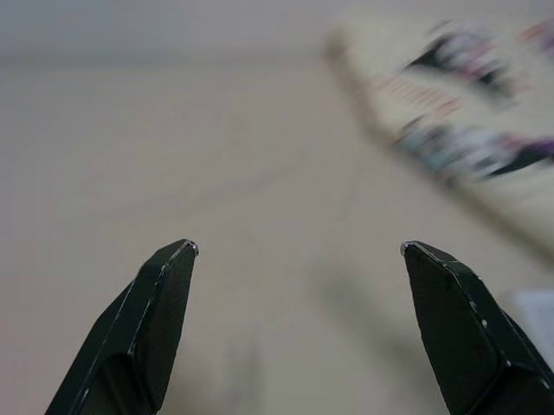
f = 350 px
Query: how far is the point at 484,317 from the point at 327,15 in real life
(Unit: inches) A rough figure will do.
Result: 33in
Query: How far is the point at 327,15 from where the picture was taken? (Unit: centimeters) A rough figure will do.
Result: 78cm
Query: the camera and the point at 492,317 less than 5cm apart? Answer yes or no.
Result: No
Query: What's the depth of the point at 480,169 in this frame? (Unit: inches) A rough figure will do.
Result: 20in
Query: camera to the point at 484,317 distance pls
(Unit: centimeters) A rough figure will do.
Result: 7cm
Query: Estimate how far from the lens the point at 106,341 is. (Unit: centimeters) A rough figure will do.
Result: 7cm
